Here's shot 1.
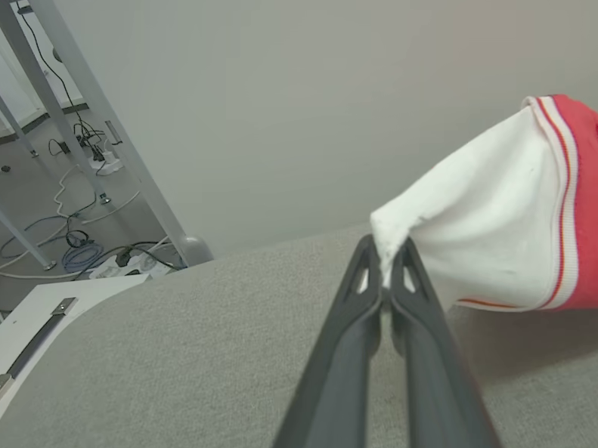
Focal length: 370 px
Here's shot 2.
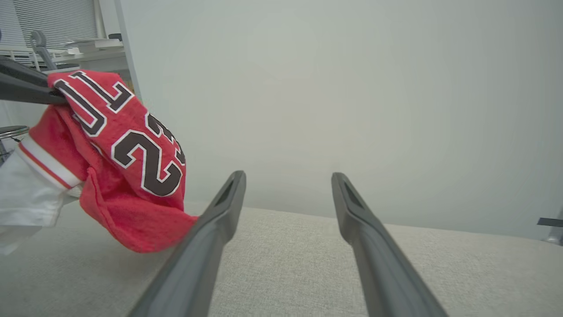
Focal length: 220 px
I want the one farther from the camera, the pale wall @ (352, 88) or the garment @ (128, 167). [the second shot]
pale wall

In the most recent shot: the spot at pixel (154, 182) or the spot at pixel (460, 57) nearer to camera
spot at pixel (154, 182)

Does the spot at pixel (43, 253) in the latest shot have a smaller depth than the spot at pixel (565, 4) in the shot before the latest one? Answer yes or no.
yes

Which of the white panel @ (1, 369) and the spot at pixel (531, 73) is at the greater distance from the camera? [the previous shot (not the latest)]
white panel @ (1, 369)

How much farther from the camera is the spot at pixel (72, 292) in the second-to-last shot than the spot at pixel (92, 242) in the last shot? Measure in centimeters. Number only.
43

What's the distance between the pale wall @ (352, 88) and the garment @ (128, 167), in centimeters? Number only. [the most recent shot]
47

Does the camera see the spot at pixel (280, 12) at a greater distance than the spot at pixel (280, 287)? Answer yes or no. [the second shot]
yes

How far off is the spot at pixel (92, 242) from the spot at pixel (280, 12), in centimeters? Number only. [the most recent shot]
59

